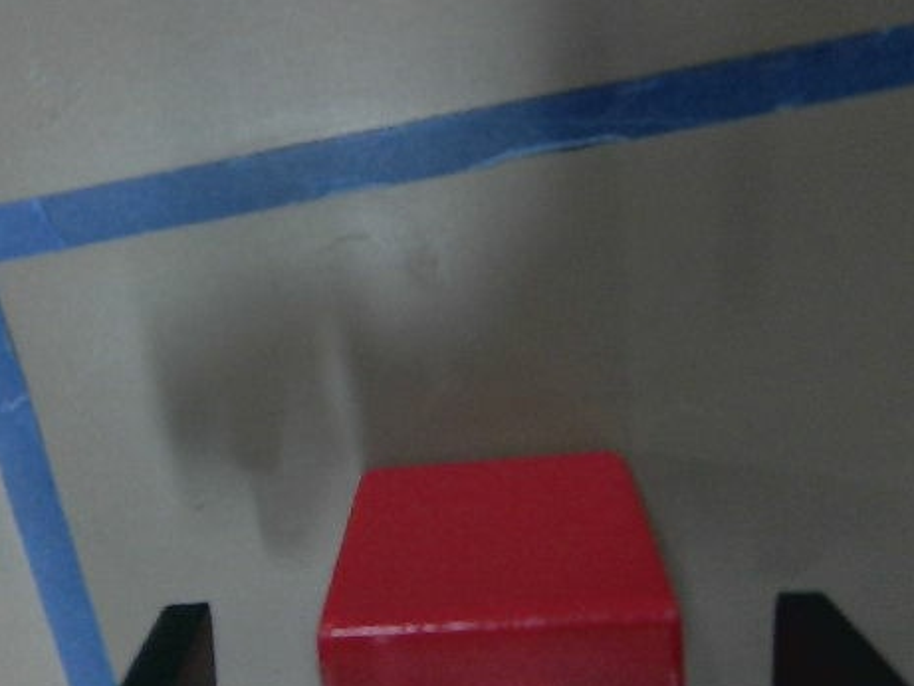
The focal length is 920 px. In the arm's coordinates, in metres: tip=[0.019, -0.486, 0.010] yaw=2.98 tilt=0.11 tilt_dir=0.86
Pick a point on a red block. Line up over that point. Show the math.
Red block: at (500, 617)
Where the gripper would land: (487, 618)
Offset right in the picture ≈ 0.002 m
Offset up in the picture ≈ 0.020 m
Picture right, in the arm's axes = (cos(yaw), sin(yaw)) = (cos(2.98), sin(2.98)) = (-0.987, 0.161)
Picture up, in the arm's axes = (-sin(yaw), cos(yaw)) = (-0.161, -0.987)
Move = offset right × picture right + offset up × picture up = 0.002 × (-0.987, 0.161) + 0.020 × (-0.161, -0.987) = (-0.005, -0.019) m
Target = tip + move = (0.019, -0.486) + (-0.005, -0.019) = (0.014, -0.505) m
Distance to move = √((-0.005)² + (-0.019)²) = 0.01965 m
Already lined up (within 0.02 m)? 0.01965 < 0.02, so yes
